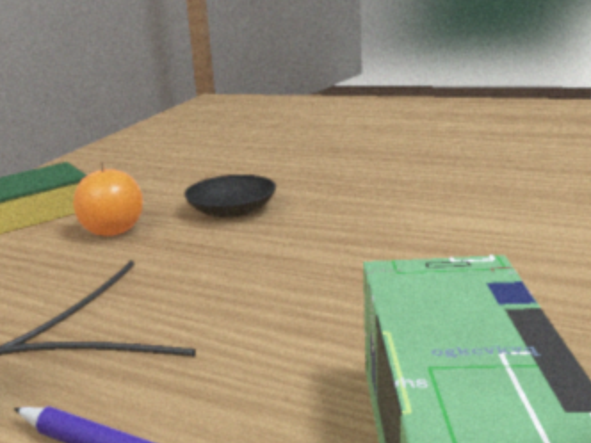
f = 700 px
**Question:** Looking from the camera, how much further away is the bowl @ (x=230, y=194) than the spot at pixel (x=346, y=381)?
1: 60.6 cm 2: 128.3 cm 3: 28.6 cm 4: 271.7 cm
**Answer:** 3

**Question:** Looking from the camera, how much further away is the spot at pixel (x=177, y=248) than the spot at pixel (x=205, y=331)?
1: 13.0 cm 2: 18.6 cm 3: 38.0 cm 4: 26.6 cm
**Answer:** 1

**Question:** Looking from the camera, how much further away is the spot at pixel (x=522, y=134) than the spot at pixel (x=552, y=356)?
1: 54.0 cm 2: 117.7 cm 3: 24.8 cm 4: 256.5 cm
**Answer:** 1

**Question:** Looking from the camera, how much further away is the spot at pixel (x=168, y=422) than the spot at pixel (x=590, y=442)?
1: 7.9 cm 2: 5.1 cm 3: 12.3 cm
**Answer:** 3

